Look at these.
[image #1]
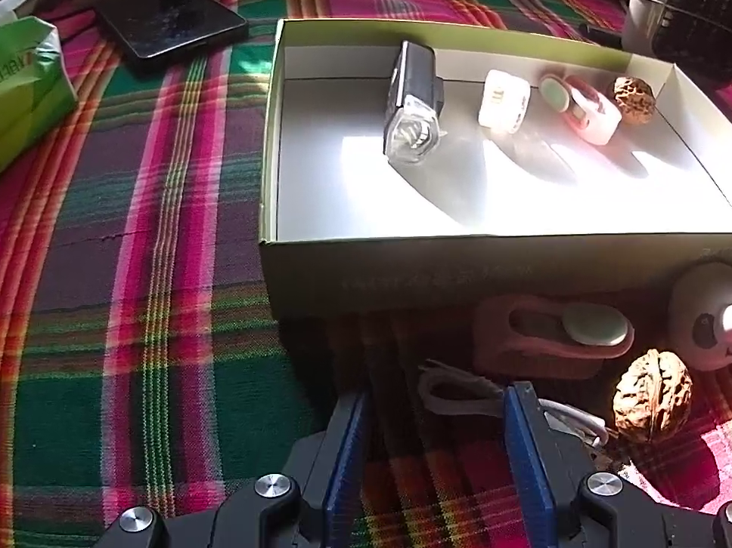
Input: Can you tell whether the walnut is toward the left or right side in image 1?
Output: Right
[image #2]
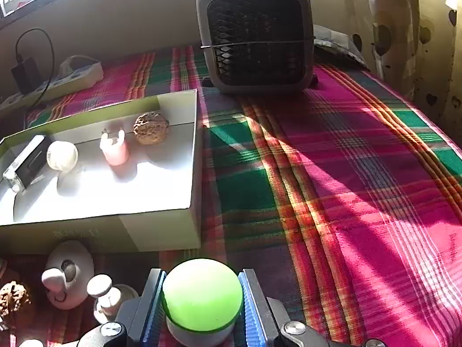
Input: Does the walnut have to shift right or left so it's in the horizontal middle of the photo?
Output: Right
